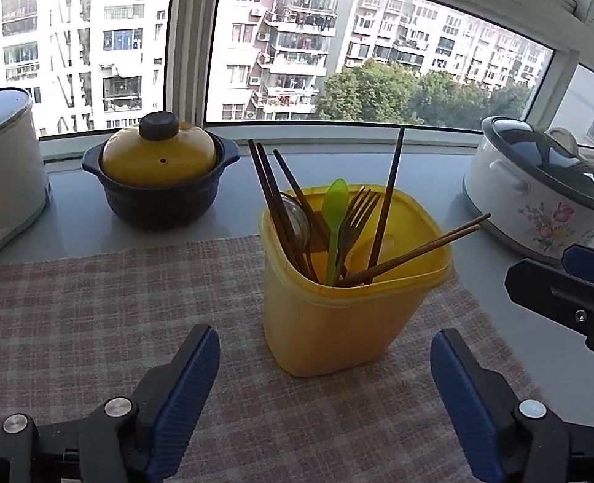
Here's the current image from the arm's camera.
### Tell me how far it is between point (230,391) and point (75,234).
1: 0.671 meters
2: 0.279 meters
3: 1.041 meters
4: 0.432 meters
2: 0.279 meters

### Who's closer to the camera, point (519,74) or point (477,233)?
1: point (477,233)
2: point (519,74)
1: point (477,233)

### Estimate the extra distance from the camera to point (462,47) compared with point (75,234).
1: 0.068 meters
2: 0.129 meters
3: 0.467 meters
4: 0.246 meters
4: 0.246 meters

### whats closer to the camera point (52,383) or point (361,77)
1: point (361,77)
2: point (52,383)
2: point (52,383)

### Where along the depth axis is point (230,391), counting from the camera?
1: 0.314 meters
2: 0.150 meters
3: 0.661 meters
1: 0.314 meters

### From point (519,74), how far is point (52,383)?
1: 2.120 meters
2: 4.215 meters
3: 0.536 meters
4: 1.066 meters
4: 1.066 meters

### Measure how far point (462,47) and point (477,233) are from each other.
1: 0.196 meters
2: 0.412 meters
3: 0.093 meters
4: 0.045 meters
2: 0.412 meters

